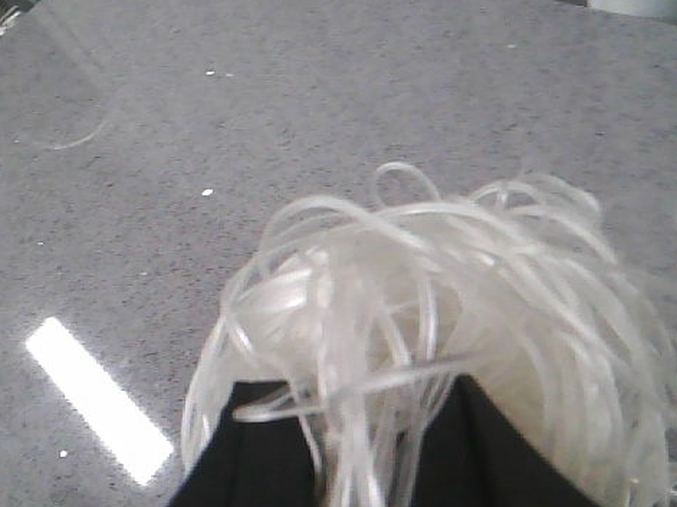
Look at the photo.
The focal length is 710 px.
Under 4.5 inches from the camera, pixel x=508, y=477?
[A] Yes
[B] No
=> A
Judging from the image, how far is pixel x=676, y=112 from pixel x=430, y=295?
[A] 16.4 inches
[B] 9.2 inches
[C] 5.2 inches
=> A
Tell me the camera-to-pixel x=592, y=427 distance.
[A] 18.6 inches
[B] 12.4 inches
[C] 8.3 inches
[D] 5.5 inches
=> D
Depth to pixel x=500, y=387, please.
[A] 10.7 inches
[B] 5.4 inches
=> B
